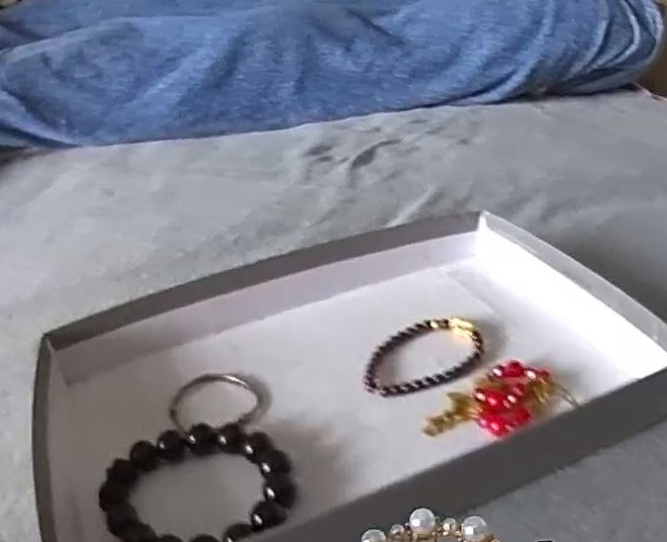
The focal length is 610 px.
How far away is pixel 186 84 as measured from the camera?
35.03 inches

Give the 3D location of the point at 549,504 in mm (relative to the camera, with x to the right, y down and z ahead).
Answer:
(88, 94, 225)

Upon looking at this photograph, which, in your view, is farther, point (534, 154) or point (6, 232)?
point (534, 154)

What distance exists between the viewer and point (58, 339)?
1.056 ft

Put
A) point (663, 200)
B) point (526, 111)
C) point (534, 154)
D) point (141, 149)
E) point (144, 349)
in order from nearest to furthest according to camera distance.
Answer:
point (144, 349) → point (663, 200) → point (534, 154) → point (141, 149) → point (526, 111)

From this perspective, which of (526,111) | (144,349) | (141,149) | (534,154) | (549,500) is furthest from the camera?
(526,111)

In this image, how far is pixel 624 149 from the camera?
698 mm

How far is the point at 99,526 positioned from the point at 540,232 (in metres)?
0.383

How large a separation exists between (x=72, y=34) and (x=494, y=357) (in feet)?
3.048

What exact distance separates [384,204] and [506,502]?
13.56 inches

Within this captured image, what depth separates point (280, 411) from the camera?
294 millimetres

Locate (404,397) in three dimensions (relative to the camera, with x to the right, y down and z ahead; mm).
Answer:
(35, 62, 294)

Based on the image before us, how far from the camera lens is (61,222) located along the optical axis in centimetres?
57.8

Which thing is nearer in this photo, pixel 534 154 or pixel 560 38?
pixel 534 154

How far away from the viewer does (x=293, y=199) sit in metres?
0.553

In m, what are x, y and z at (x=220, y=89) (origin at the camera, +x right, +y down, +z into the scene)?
(-0.176, -0.282, 0.898)

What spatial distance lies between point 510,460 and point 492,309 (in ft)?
0.496

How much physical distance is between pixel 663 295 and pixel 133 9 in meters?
1.034

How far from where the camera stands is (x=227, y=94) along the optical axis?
2.956 ft

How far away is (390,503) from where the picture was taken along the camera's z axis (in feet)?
0.658

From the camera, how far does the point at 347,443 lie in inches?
10.56

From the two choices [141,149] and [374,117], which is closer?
[141,149]

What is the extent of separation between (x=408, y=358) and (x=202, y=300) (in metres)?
0.125
